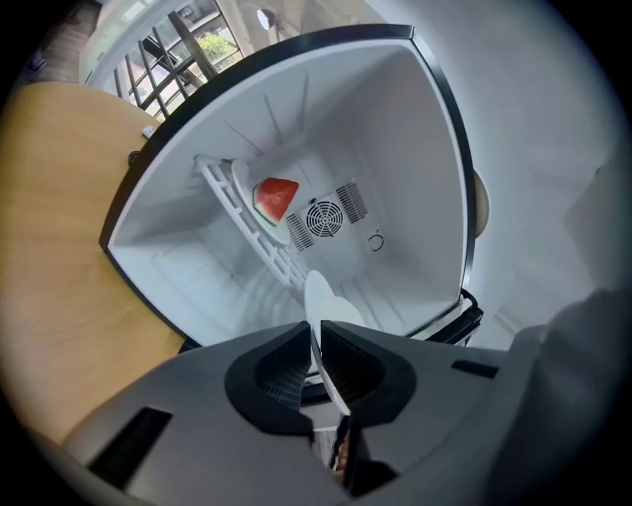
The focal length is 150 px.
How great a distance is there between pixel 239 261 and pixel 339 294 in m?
0.26

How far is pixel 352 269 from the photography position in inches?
15.27

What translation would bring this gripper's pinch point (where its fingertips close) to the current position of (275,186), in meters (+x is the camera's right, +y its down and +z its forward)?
(-0.064, -0.146, 0.097)

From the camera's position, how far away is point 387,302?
10.75 inches

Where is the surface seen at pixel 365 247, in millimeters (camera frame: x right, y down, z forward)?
(133, -4, 366)

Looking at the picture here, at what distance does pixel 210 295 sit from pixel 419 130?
15.78 inches

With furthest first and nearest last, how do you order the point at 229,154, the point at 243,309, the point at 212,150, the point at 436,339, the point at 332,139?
the point at 243,309 > the point at 332,139 > the point at 436,339 > the point at 229,154 > the point at 212,150

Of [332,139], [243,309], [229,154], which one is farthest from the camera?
[243,309]

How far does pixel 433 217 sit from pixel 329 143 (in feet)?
0.76

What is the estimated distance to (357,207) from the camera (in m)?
0.32

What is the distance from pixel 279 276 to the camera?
178mm

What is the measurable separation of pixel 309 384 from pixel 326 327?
0.24m

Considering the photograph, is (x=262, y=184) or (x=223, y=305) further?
(x=223, y=305)

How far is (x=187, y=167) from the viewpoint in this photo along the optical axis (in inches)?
4.51

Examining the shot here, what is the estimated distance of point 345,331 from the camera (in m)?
0.08

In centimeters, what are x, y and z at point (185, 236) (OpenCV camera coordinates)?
(-25.1, -2.4, 24.1)

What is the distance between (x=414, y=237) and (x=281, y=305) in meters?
0.37

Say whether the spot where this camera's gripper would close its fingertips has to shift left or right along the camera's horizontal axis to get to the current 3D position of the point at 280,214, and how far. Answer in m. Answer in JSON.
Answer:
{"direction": "left", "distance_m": 0.056}

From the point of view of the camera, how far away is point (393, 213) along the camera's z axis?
0.927ft

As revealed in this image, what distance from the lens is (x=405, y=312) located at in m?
0.24

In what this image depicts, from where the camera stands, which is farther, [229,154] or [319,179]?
[319,179]

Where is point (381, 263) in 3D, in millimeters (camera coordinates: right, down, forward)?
(178, 37, 367)

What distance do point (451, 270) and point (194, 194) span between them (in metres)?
0.41

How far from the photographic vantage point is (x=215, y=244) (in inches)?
12.39

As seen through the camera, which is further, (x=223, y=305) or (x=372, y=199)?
(x=372, y=199)

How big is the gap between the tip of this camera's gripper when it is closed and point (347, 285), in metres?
0.28

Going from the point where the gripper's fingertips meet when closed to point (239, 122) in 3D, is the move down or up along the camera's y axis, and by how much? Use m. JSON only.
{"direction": "up", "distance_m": 0.170}
